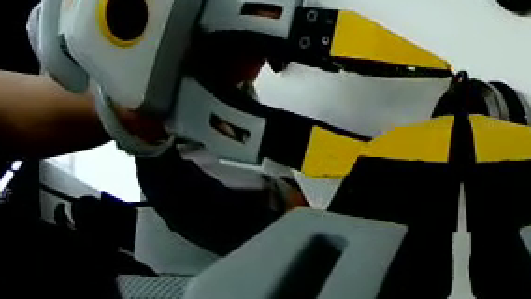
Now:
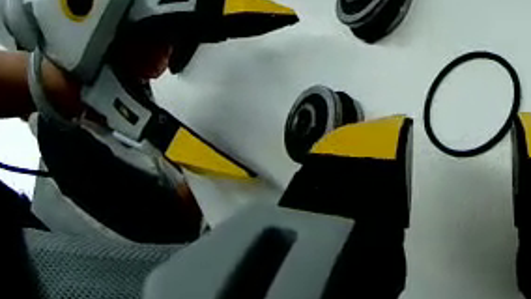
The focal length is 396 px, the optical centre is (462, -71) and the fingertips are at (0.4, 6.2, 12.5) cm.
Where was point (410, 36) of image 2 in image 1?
out of view
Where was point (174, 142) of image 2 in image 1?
[311, 151]
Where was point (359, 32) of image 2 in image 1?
[511, 3]
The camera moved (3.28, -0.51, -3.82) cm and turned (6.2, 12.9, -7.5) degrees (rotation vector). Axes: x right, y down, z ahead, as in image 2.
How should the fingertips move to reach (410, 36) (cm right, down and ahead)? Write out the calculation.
Match in image 1: out of view, so can't triangulate
Depth by eye: about 18.7 cm
Right of the camera: about -2.5 cm
Down from the camera: about 5.2 cm
Offset = (right, down, depth) - fingertips = (-2.5, 5.2, 18.7) - (0.4, 6.2, 12.5) = (-2.9, -1.0, 6.2) cm
Between the fingers? no
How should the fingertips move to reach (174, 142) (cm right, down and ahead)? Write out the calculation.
Match in image 1: (311, 151)
Lens distortion: too large to triangulate
Depth by eye: about 14.5 cm
Right of the camera: about -15.2 cm
Down from the camera: about 11.3 cm
Offset = (right, down, depth) - fingertips = (-15.2, 11.3, 14.5) - (0.4, 6.2, 12.5) = (-15.6, 5.1, 2.0) cm
Between the fingers? no
